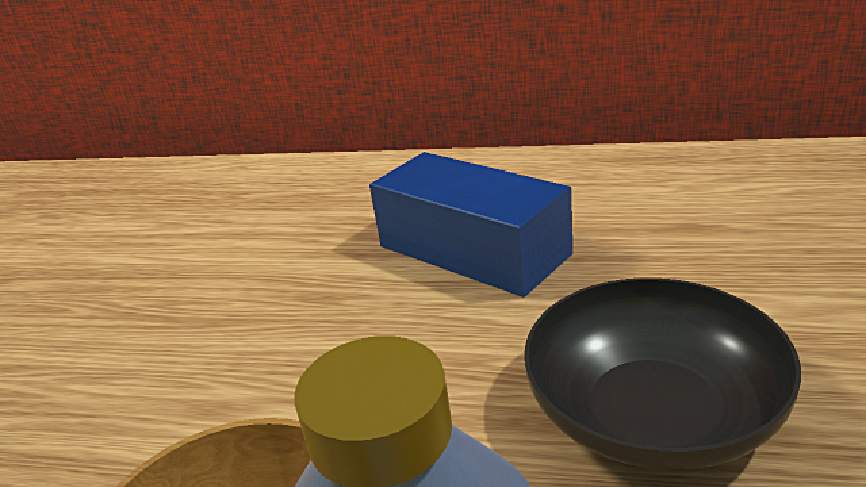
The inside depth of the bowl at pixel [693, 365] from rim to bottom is 2.9 centimeters.
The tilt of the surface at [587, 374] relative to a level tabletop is 23°.
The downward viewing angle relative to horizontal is 31°.
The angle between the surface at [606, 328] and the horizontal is 37°.
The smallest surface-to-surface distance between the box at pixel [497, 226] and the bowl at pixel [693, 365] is 4.8 centimeters.
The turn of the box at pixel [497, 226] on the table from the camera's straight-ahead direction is 46°.
